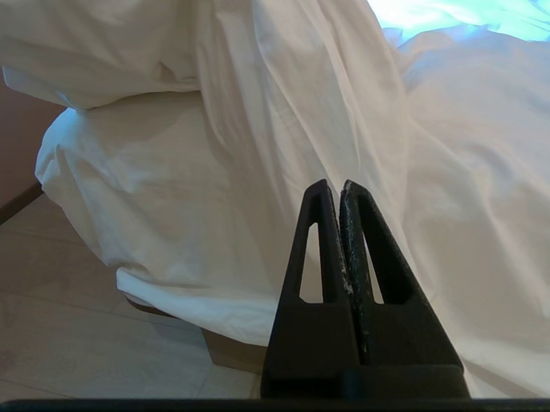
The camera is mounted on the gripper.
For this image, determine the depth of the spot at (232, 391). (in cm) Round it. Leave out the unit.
76
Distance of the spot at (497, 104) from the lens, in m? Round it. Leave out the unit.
0.33
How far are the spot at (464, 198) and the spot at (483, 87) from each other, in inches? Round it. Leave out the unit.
6
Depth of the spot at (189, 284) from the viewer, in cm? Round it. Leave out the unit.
54
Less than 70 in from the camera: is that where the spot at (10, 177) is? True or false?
true
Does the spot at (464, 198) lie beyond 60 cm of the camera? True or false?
false
